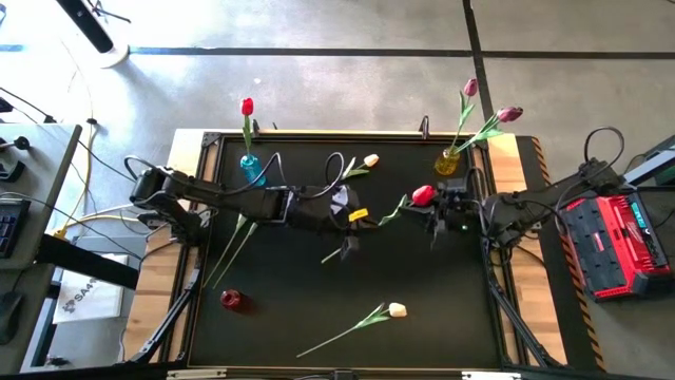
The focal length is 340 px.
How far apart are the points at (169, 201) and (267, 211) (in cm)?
19.8
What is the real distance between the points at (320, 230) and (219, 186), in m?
0.220
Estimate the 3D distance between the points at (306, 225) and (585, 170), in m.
0.590
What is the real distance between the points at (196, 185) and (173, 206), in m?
0.181
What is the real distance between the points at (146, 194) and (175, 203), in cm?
12.8
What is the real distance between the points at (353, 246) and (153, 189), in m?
0.419
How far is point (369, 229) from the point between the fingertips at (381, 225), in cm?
3.1
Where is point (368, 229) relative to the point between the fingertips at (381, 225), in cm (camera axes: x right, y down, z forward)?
-3.0, 0.8, -1.4
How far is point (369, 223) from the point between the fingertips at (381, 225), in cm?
3.7
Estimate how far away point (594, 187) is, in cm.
68.1
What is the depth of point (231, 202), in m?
0.656
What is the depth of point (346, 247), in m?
0.652
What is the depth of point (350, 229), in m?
0.694
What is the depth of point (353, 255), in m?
0.660
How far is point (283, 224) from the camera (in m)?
0.650
